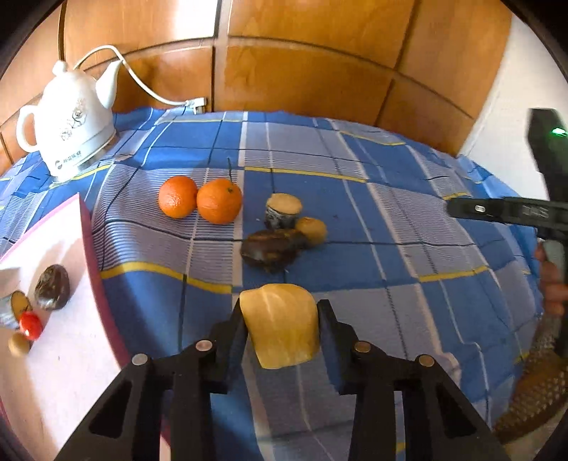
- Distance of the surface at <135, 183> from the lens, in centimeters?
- I'd say 20.1 centimeters.
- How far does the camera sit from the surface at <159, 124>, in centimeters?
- Approximately 30.6 centimeters.
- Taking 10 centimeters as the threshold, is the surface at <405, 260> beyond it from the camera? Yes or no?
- Yes
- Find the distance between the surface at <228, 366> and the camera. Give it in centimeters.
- 6.9 centimeters, roughly.
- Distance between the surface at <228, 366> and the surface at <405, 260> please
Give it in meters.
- approx 0.207 meters
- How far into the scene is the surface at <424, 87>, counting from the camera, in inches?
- Estimated at 13.7 inches.
